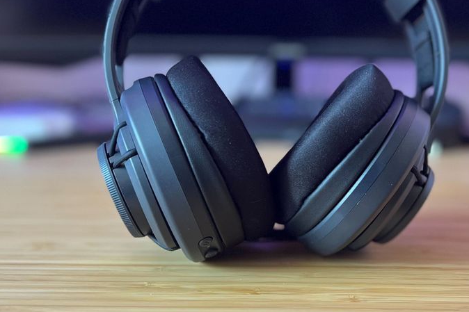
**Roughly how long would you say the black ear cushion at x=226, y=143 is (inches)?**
3.9

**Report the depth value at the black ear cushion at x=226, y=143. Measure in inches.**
15.5

